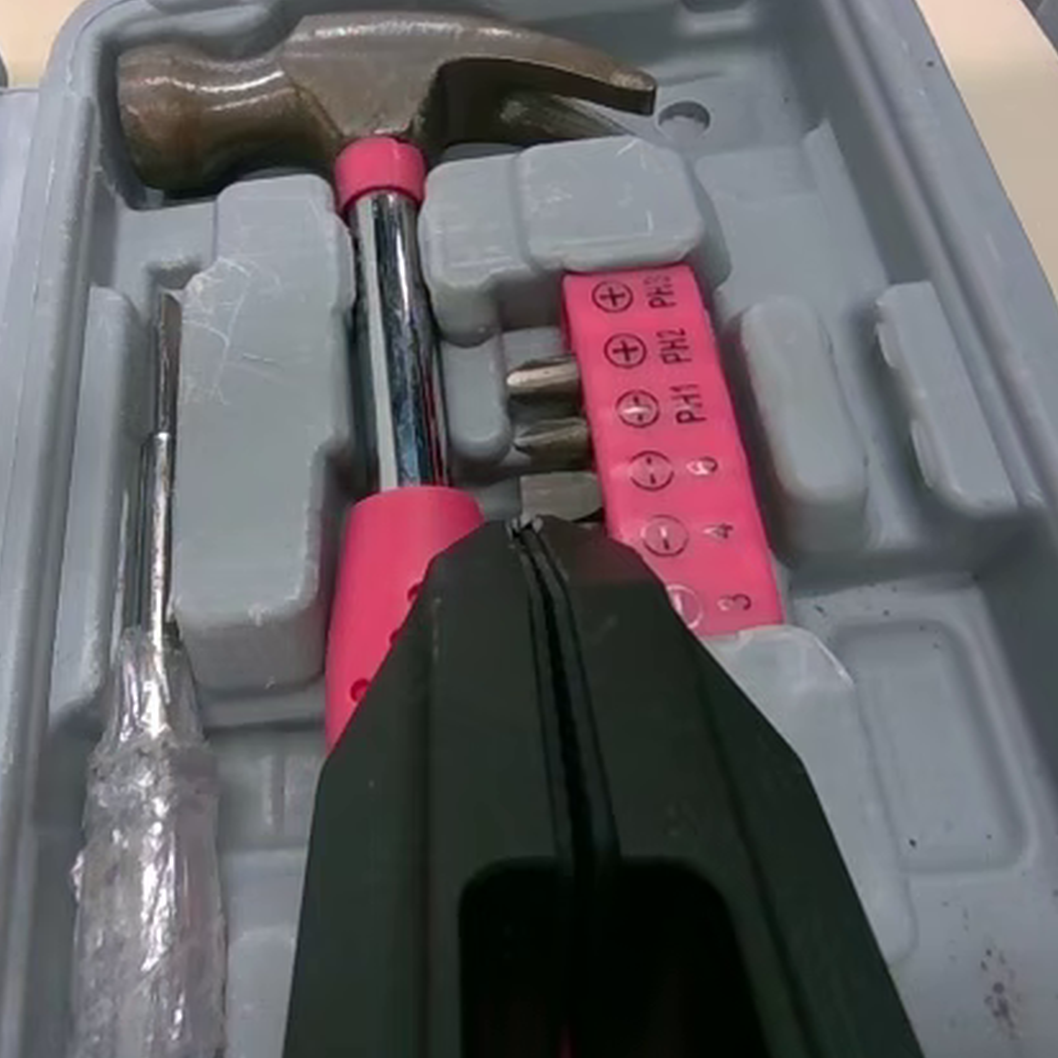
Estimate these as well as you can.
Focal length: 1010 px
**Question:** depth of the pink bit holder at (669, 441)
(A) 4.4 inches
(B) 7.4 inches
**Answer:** A

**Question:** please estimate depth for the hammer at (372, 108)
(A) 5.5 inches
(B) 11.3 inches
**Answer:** A

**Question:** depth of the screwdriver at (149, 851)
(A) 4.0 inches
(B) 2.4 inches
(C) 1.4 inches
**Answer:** A

